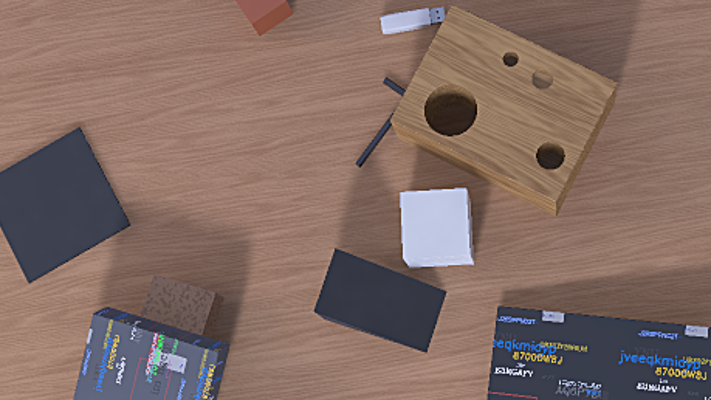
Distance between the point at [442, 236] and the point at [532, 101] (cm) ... 12.1 centimeters
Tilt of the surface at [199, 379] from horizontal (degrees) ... 18 deg
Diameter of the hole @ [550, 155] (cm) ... 2.1 centimeters
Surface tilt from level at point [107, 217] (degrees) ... 0 deg
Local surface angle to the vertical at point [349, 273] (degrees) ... 56 deg
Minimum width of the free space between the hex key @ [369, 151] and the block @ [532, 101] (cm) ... 0.5 centimeters
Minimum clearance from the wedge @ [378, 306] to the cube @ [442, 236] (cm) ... 0.9 centimeters
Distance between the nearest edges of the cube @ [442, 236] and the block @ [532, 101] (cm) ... 1.9 centimeters
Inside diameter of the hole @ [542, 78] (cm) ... 1.6 centimeters
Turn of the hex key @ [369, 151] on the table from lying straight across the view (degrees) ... 53 deg
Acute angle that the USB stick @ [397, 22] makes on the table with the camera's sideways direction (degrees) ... 8 deg
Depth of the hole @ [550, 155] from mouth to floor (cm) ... 3.5 centimeters
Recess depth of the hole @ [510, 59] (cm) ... 1.2 centimeters
